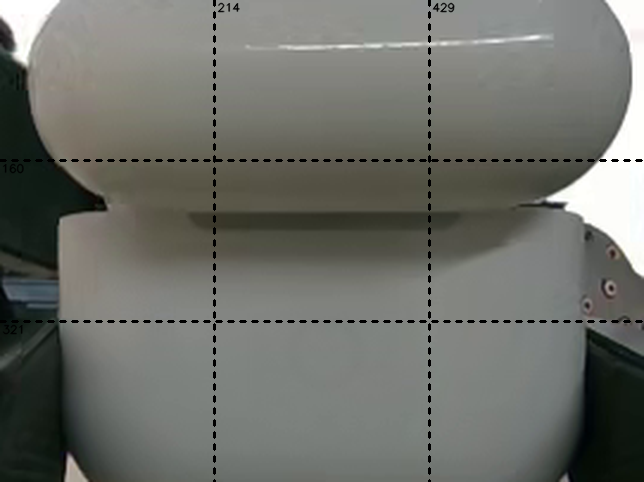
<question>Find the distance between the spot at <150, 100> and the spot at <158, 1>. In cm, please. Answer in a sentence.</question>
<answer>A string stretched from the spot at <150, 100> to the spot at <158, 1> would measure 0.8 cm.</answer>
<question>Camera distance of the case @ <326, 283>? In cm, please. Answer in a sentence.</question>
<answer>In this image, the depth of the case @ <326, 283> is roughly 8.5 cm.</answer>
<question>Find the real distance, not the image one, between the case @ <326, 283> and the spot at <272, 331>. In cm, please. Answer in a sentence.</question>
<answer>From the case @ <326, 283> to the spot at <272, 331> it is 0.7 cm.</answer>
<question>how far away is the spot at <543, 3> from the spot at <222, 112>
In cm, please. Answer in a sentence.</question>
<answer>A string stretched from the spot at <222, 112> to the spot at <543, 3> would measure 2.7 cm.</answer>
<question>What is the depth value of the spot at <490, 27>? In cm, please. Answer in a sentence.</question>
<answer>The spot at <490, 27> lies at roughly 7.5 cm from the camera.</answer>
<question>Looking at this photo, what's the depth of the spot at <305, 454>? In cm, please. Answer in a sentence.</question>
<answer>The spot at <305, 454> sits 8.4 cm from the camera.</answer>
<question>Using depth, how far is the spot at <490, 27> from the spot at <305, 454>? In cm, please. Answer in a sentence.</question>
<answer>In the real scene, the spot at <490, 27> and the spot at <305, 454> are separated by 4.0 cm, point to point.</answer>
